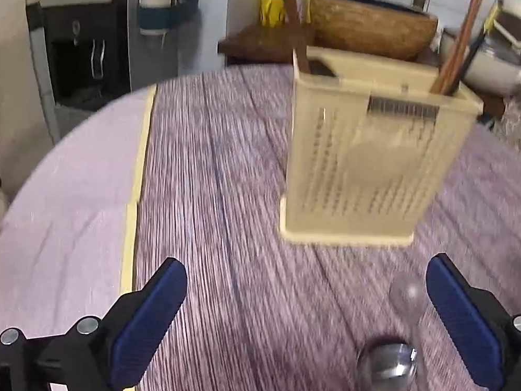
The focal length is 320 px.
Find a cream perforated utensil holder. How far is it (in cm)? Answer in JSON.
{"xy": [373, 145], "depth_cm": 22.4}
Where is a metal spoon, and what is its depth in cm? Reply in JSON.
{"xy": [388, 359], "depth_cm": 18.3}
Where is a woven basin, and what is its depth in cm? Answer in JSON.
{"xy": [353, 23], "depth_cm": 72.9}
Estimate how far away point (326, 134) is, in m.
0.22
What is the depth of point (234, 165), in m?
0.36
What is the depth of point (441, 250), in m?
0.30
